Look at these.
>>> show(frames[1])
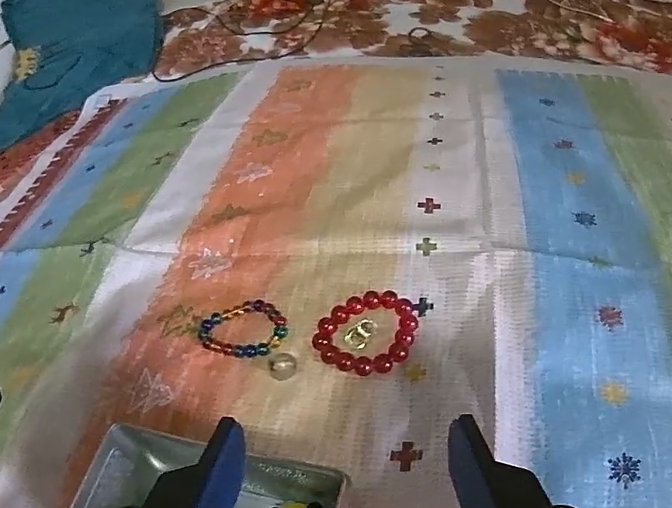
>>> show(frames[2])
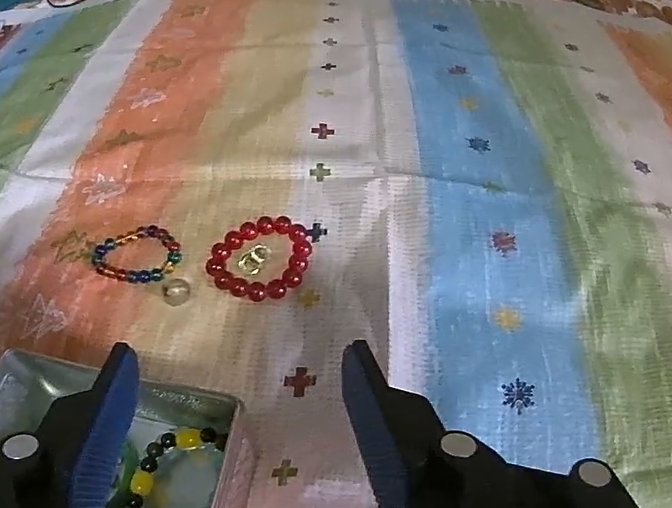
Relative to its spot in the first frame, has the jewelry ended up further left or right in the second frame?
left
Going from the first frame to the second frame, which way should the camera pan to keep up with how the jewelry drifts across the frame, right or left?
left
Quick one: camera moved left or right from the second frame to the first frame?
left
